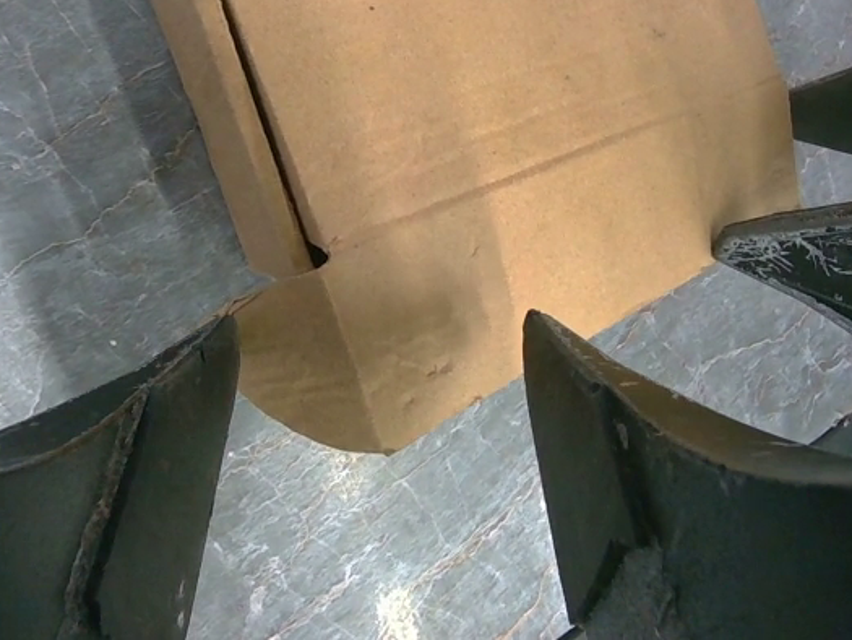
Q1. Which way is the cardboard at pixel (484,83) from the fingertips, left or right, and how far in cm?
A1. right by 2.7 cm

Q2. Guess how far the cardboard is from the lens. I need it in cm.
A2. about 16.4 cm

